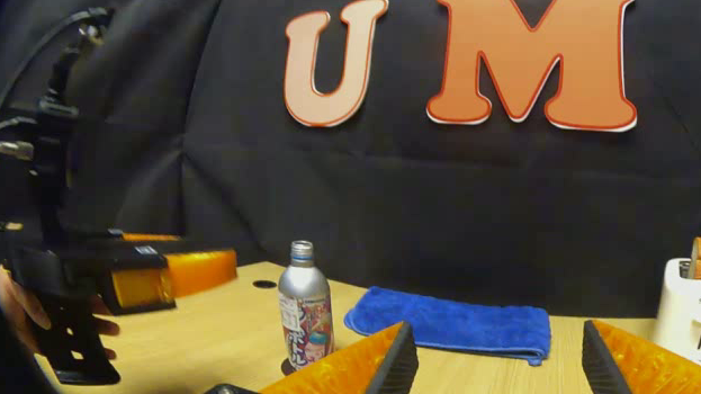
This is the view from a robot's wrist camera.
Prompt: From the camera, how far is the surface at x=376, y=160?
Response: Around 0.685 m.

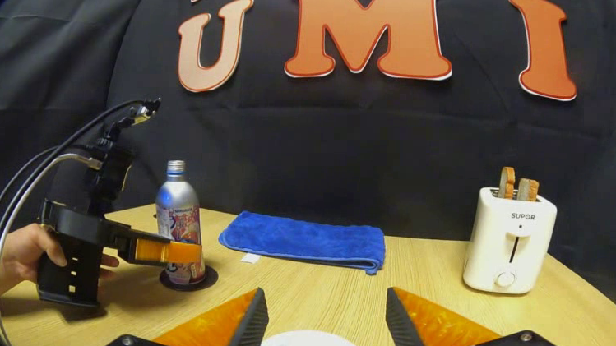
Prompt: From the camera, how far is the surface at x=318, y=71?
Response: Around 0.527 m.

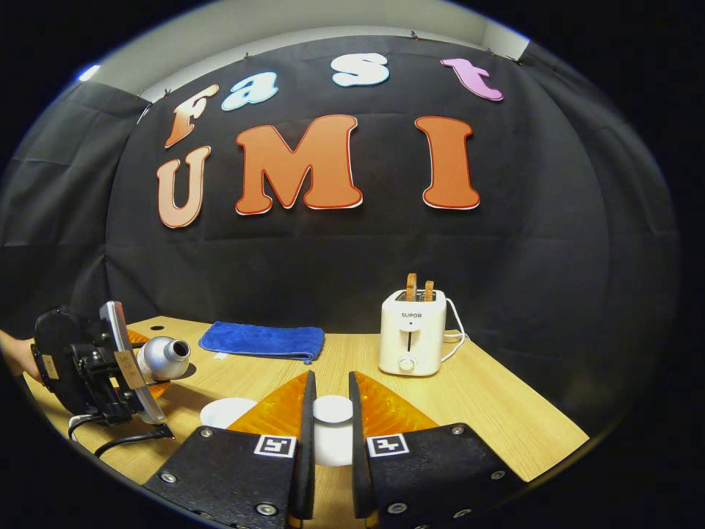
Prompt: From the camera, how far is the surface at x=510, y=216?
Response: Around 0.496 m.

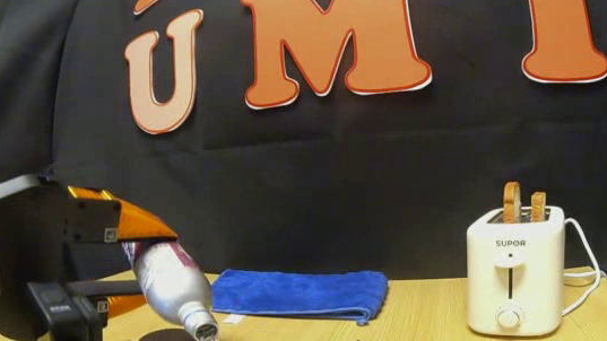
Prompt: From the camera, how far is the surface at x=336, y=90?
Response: Around 0.620 m.

